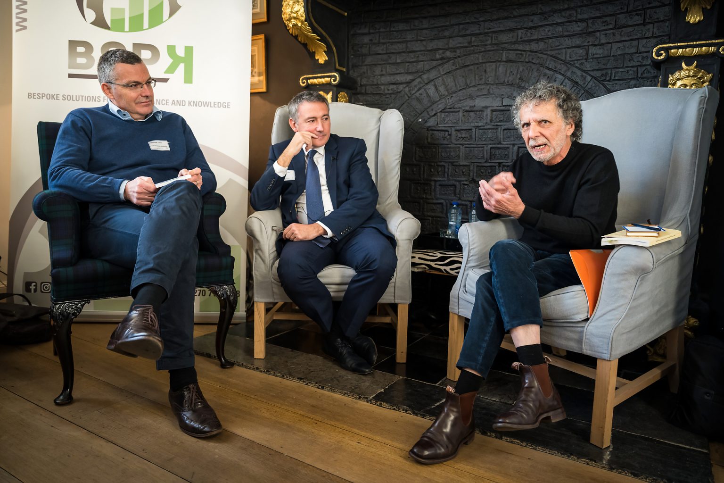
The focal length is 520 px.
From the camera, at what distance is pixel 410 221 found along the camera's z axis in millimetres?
2252

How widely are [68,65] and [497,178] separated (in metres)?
2.23

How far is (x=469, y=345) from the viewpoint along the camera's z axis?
1.55m

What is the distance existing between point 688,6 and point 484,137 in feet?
3.47

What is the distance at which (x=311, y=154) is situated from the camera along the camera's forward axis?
7.75 feet

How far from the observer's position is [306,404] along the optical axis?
179 cm

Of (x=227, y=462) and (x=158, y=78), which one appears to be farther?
(x=158, y=78)

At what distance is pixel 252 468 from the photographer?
1.39m

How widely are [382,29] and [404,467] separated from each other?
2522 millimetres

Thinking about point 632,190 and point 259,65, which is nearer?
point 632,190

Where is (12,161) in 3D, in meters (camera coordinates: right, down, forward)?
(-1.77, -0.40, 2.61)

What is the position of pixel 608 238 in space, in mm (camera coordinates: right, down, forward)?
(732, -9, 1534)

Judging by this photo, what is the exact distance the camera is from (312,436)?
157 centimetres

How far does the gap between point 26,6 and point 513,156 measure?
2576 mm

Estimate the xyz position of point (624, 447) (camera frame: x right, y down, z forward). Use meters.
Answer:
(0.79, 0.62, 1.54)

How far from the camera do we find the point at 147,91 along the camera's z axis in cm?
205

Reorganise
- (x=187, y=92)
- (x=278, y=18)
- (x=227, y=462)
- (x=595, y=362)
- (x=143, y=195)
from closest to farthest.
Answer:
(x=227, y=462)
(x=143, y=195)
(x=595, y=362)
(x=187, y=92)
(x=278, y=18)

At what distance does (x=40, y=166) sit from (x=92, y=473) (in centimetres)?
175

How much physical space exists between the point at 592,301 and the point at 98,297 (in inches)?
64.8

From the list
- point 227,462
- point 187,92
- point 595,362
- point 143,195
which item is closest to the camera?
point 227,462

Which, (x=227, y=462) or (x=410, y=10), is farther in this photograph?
(x=410, y=10)

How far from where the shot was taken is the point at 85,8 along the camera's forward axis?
2611 millimetres

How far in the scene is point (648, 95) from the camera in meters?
2.01
